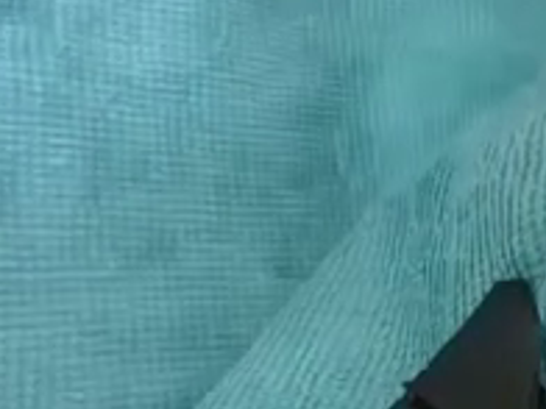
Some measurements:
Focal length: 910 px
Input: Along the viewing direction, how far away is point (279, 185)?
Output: 6.5in
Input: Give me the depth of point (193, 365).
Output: 5.9in
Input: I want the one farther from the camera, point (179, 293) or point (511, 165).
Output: point (179, 293)
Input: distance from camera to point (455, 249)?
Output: 4.3in
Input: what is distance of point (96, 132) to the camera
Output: 6.0in
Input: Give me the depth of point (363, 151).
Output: 6.8in
